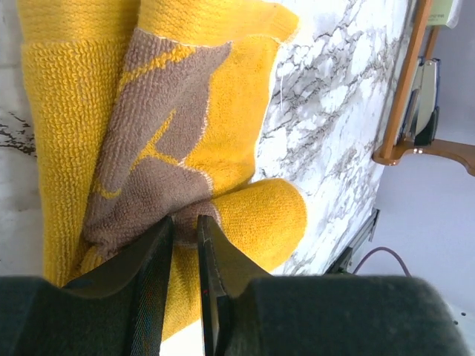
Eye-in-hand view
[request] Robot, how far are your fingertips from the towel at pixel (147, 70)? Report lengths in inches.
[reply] around 3.1 in
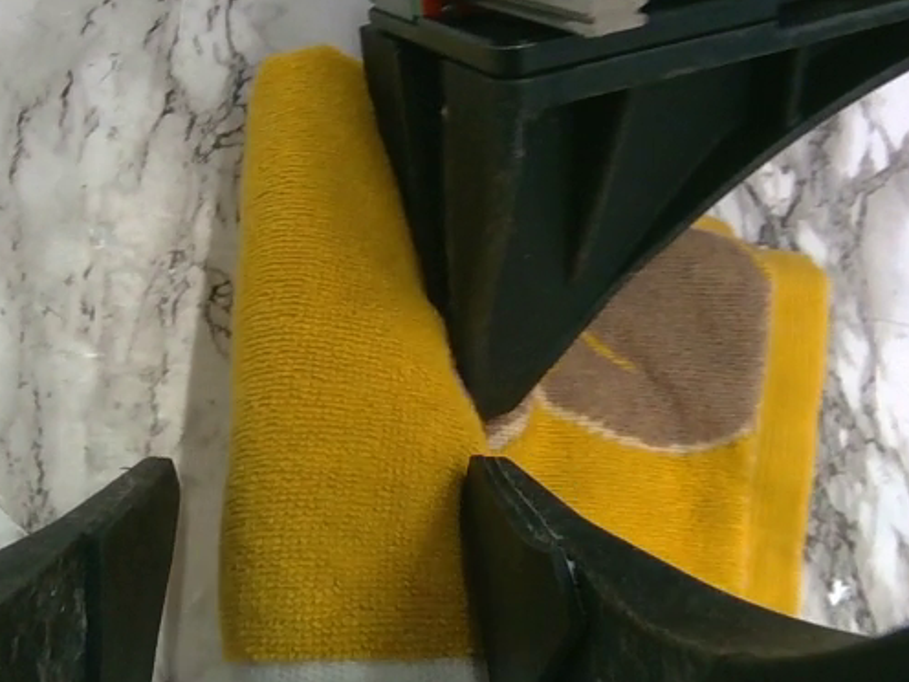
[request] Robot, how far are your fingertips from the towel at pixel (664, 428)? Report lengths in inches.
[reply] around 3.6 in
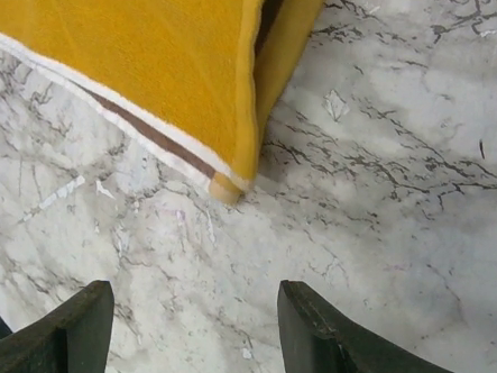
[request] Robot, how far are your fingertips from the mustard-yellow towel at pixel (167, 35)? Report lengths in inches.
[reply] around 5.2 in
